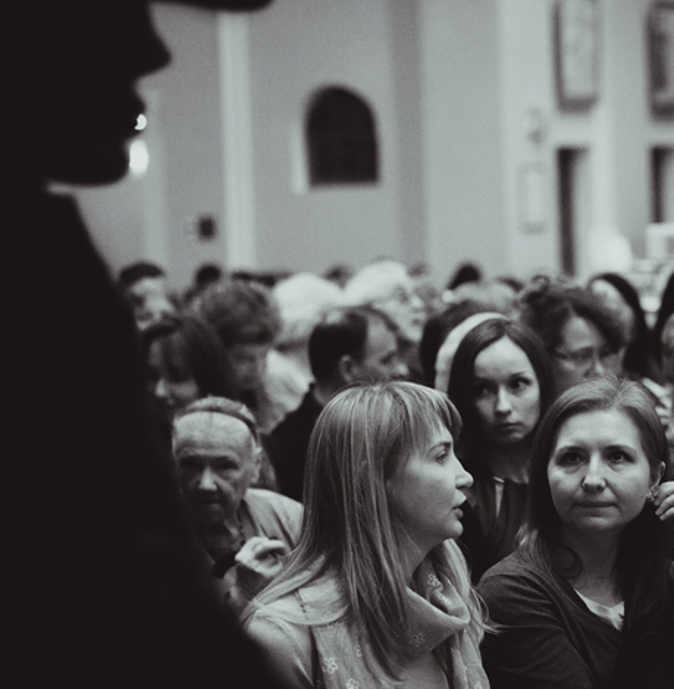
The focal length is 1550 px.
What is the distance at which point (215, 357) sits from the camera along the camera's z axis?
570cm

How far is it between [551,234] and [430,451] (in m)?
18.5

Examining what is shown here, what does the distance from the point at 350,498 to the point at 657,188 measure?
22.4 meters

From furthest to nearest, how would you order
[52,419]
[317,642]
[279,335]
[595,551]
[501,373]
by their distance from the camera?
[279,335] > [501,373] > [595,551] > [317,642] > [52,419]

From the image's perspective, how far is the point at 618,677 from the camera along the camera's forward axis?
3.40 m

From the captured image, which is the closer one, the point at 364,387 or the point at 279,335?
the point at 364,387

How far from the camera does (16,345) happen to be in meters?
0.70

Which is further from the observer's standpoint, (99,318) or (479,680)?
(479,680)

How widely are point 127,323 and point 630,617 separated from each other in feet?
9.62

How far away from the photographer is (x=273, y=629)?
296 centimetres

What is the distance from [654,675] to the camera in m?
3.45

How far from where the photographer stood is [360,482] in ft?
10.2

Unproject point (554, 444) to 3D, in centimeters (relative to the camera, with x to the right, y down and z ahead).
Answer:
(51, 23, 364)

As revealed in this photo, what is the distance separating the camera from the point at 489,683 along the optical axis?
335 cm

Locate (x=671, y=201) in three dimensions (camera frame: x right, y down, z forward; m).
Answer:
(5.36, -2.28, 24.66)

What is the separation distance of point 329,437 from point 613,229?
19.6m

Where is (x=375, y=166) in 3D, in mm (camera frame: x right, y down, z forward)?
(547, -2547, 22098)

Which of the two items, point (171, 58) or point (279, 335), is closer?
point (171, 58)

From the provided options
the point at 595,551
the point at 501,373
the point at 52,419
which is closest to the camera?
the point at 52,419

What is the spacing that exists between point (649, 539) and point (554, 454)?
0.97 ft

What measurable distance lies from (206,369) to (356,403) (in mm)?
2511

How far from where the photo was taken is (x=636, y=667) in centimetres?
342

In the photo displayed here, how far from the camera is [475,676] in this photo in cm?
312
